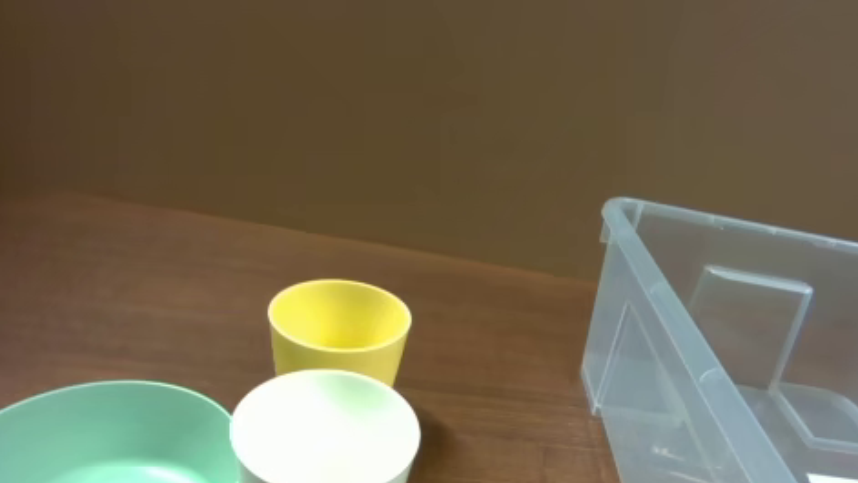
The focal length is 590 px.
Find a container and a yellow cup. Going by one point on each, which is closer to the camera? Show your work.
Container: at (822, 383), depth ≈ 50.5 cm
Yellow cup: at (341, 321), depth ≈ 35.9 cm
Comparison: 35.9 < 50.5
Closer: yellow cup
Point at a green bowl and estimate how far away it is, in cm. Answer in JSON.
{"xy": [102, 452], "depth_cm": 29.8}
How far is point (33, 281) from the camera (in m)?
0.439
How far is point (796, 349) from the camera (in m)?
0.487
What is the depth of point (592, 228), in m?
0.613
